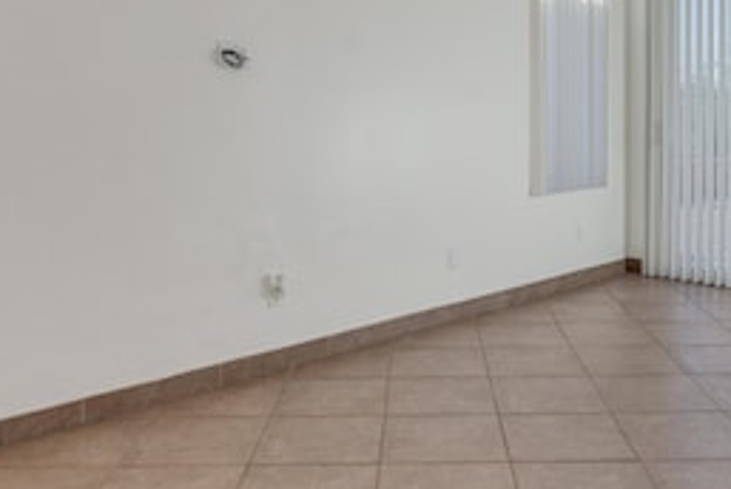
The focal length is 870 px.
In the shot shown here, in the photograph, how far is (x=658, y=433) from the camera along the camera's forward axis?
3397mm

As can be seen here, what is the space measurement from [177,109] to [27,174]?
2.15ft

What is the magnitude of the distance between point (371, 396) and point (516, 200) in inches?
75.7

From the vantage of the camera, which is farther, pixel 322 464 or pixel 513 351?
pixel 513 351

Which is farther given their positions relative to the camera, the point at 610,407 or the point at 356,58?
the point at 356,58

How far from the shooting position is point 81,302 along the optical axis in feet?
12.7

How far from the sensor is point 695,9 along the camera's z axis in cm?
554

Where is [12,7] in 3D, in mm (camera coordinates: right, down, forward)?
(-1292, -912, 3525)

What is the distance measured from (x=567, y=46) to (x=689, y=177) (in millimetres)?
1281

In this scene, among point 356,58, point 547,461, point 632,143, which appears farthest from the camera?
point 632,143

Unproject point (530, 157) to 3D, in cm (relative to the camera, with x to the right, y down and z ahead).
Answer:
(107, -55, 550)

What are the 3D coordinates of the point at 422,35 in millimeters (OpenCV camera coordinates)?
(321, -1179, 4831)

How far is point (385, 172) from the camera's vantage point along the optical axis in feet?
15.7

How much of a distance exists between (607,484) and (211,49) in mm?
2515

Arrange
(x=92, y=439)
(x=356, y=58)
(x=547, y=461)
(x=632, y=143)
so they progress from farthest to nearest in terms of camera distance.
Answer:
(x=632, y=143), (x=356, y=58), (x=92, y=439), (x=547, y=461)

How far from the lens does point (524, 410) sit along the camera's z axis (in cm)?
375

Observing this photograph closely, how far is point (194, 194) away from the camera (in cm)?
411

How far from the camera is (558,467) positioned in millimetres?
3168

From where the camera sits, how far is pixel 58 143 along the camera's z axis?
370 centimetres

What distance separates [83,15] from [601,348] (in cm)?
293

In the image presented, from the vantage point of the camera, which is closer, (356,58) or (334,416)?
(334,416)

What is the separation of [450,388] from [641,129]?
2.88m

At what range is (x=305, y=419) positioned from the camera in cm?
386
